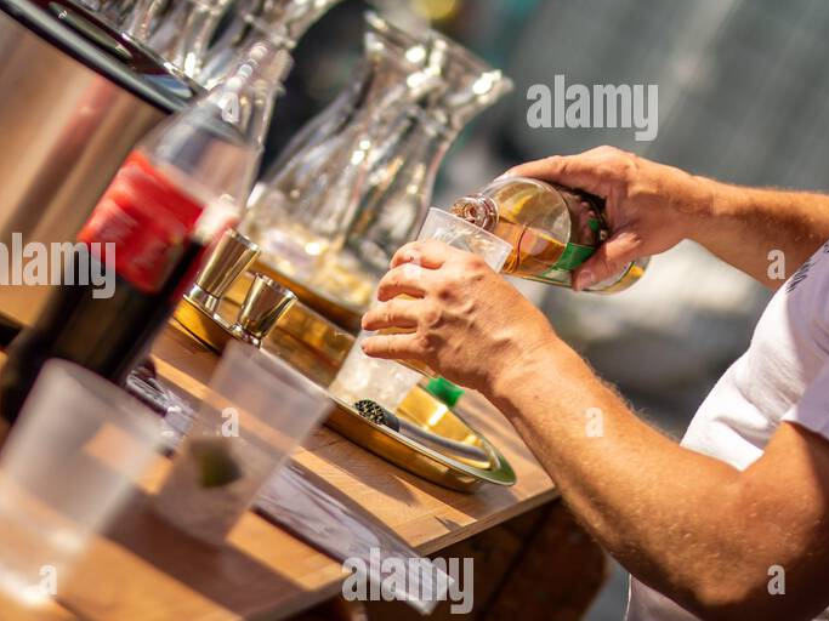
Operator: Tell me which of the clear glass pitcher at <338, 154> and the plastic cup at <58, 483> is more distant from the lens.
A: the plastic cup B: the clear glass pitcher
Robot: B: the clear glass pitcher
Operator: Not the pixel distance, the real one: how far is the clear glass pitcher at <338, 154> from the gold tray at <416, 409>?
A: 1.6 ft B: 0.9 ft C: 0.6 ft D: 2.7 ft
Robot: B: 0.9 ft
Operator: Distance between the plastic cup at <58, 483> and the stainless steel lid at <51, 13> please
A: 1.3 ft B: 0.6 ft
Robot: A: 1.3 ft
